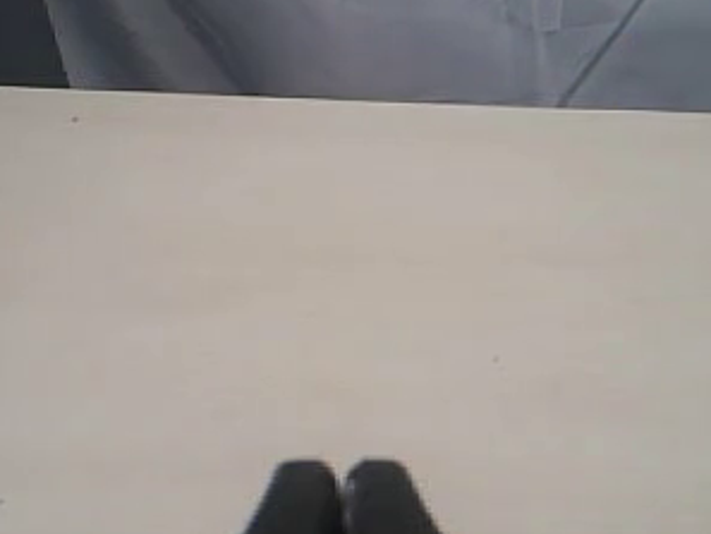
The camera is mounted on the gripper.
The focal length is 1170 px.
Could you estimate how much farther the surface at 441,226 is from the camera than the surface at 278,456?
=> roughly 14.5 centimeters
I want to know how far the surface at 484,3 is from the camera.
=> roughly 80.8 centimeters
The surface at 178,159 or the surface at 336,427: which one is farther away from the camera?
=> the surface at 178,159
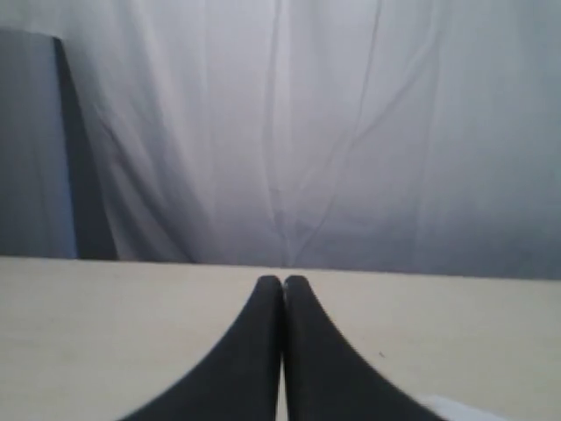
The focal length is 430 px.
Could you estimate how much farther the surface at 378,307 is from the camera than the surface at 178,339?
=> roughly 10.7 centimeters
I want to know how far the surface at 439,371 is from the camera.
=> roughly 51.6 centimeters
The surface at 81,346 or the surface at 400,259: which one is farther away from the camera?
=> the surface at 400,259
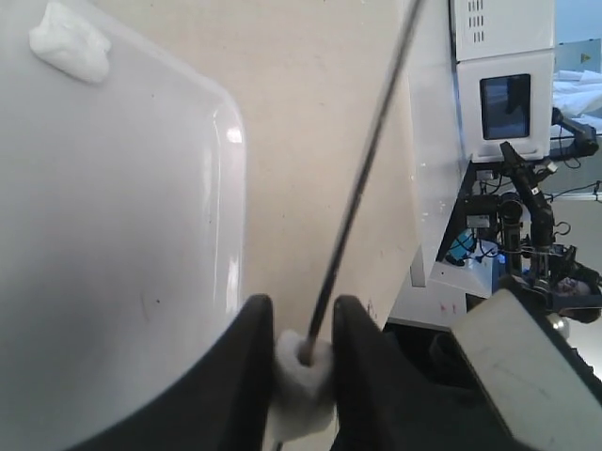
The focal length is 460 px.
Could you estimate how much farther the surface at 460,181 is from the camera than the surface at 245,398?
=> roughly 146.3 centimeters
I want to know how far the surface at 71,97 is from the camera.
=> roughly 18.0 centimeters
The surface at 100,376 or the surface at 454,276: which one is farther away from the camera?
=> the surface at 454,276
